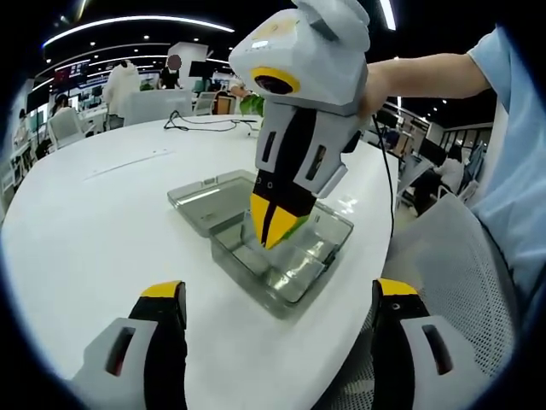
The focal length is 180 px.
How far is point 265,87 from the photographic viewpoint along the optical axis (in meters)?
0.088

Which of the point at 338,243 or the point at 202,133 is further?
the point at 202,133

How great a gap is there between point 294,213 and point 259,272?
0.103 meters

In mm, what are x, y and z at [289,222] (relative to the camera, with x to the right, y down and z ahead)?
(9, 14, 137)

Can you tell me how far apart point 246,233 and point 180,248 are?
3.50 inches

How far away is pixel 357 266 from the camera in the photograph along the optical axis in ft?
0.780

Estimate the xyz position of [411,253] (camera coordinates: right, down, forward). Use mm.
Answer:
(238, 87, 246)

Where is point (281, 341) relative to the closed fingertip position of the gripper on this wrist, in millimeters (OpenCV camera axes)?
(1, 72, 20)

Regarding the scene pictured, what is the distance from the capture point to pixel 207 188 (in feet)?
0.907

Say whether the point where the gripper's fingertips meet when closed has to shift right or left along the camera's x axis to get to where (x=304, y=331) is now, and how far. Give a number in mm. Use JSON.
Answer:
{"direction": "right", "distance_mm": 24}

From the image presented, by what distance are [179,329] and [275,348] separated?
109 mm

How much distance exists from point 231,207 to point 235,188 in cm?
5.9

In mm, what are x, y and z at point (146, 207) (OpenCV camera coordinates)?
(-214, 6, 238)

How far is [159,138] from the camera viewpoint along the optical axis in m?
0.520

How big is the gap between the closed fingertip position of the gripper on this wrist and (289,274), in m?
0.094

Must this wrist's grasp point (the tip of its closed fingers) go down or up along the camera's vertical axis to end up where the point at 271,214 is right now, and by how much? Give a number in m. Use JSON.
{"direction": "up", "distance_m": 0.050}

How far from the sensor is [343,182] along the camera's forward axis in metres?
0.495

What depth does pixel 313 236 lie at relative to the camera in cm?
27.4

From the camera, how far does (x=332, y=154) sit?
0.115 meters

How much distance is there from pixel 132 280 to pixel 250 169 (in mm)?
351

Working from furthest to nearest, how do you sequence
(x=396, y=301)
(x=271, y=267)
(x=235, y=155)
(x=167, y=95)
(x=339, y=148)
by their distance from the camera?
1. (x=167, y=95)
2. (x=235, y=155)
3. (x=271, y=267)
4. (x=339, y=148)
5. (x=396, y=301)

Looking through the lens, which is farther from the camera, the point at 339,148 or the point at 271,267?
the point at 271,267

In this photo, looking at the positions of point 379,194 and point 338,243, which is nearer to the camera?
point 338,243

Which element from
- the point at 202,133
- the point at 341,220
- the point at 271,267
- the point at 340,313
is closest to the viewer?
the point at 340,313

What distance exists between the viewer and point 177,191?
0.244 meters

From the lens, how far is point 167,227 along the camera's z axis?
0.220 meters

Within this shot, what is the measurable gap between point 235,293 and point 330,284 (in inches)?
4.55
